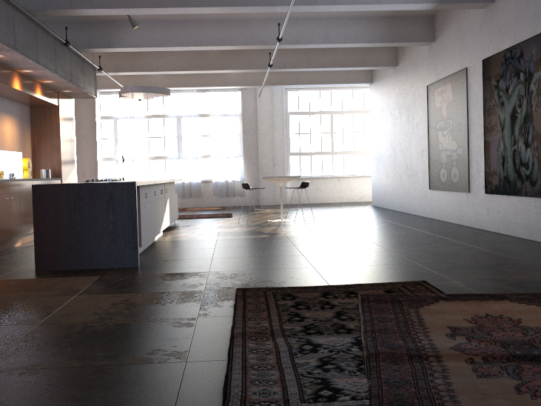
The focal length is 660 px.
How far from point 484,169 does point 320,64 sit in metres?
6.17

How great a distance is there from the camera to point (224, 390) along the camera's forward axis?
2.97m

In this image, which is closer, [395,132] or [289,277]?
[289,277]

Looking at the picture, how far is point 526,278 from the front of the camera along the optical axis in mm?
5854

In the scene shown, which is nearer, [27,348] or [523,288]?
[27,348]

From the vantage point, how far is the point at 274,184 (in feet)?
69.4

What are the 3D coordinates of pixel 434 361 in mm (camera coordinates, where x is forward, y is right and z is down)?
(3311, 824, 795)

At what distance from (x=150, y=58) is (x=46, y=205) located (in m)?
8.68

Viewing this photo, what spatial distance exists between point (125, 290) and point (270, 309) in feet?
5.65

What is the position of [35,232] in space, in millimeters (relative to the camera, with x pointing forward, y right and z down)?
(7277, -2610, 324)

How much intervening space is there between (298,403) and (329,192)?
61.6 feet

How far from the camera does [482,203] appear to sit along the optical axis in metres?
10.5

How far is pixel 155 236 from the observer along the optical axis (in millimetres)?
10374

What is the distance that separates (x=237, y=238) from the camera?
1027 cm

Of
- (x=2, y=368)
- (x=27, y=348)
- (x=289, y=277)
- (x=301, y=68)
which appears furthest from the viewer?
(x=301, y=68)

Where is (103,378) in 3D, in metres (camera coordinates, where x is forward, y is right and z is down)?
(3.29, -0.83, 0.88)

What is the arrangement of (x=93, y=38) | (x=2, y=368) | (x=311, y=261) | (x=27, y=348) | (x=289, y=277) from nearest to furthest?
1. (x=2, y=368)
2. (x=27, y=348)
3. (x=289, y=277)
4. (x=311, y=261)
5. (x=93, y=38)

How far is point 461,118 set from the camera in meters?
11.4

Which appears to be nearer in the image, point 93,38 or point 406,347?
point 406,347

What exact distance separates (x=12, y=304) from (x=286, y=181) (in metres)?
8.77

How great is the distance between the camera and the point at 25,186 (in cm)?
1048

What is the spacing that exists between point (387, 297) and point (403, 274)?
1297 millimetres

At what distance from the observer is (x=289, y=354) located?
3560mm
